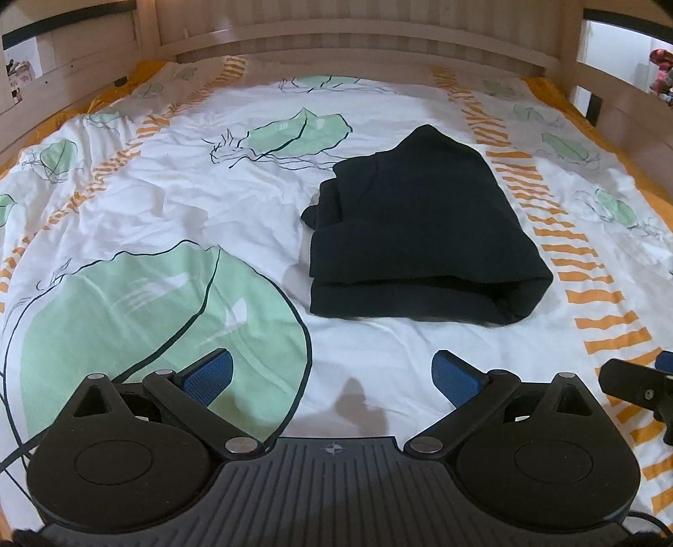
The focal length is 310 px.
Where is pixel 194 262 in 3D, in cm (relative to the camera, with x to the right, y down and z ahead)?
(-13.3, -1.9, 28.2)

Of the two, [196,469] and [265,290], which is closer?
[196,469]

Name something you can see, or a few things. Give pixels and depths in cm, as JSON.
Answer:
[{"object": "dark navy garment", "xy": [420, 235], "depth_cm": 23.8}, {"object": "wooden headboard", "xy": [336, 38], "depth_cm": 100.4}, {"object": "bedspread", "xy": [210, 202], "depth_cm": 39.8}]

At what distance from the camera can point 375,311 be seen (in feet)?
0.81

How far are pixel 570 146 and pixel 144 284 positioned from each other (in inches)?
34.30

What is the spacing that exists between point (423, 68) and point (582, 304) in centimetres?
108.1

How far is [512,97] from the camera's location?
81.0 cm

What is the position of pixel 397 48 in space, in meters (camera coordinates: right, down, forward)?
(0.269, -0.963, 1.006)

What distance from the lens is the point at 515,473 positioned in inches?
1.79

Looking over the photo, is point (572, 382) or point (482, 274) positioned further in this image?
point (482, 274)

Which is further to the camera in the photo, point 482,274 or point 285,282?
point 285,282

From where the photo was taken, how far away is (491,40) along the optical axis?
86.7cm

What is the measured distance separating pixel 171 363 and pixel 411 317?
0.622ft

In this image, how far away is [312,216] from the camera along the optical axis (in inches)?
13.90

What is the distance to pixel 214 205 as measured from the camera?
39.2 centimetres

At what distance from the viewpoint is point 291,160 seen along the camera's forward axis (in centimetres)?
47.9

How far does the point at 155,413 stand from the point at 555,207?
1.736ft

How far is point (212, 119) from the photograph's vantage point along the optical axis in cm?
66.5
